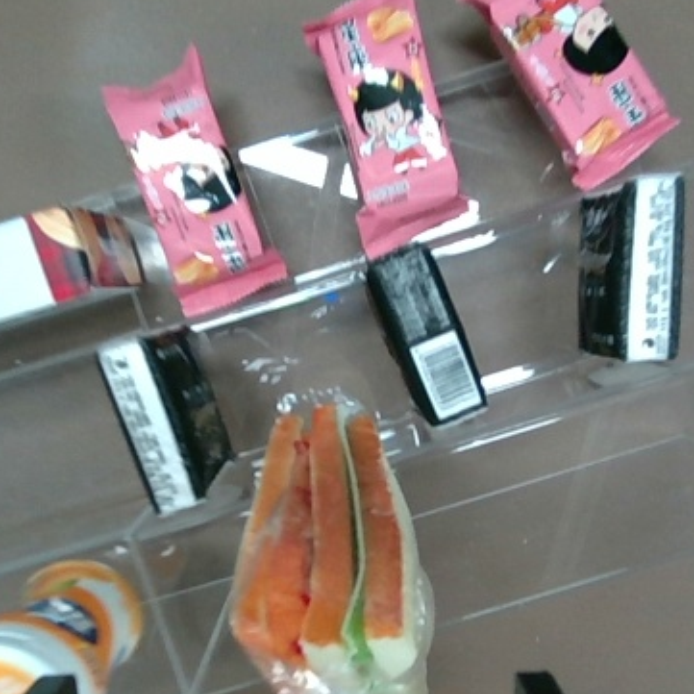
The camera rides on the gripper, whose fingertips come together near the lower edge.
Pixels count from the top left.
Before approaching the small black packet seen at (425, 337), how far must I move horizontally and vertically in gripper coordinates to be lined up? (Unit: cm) 3.9 right, then 7.0 up
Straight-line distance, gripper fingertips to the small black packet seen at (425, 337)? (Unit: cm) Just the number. 17.7
